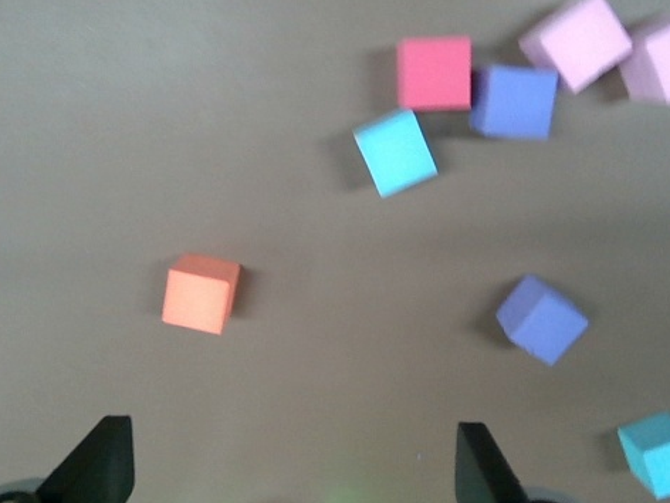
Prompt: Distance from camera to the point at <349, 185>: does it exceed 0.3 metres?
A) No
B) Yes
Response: B

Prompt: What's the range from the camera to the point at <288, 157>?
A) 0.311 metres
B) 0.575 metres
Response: B

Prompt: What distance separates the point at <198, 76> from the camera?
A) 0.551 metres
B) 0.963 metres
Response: A

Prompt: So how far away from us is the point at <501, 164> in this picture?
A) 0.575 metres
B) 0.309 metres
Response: A

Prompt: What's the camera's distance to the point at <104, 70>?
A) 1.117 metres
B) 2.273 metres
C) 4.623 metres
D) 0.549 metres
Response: D

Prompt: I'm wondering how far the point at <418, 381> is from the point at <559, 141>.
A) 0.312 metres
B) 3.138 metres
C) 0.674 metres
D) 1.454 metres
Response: A

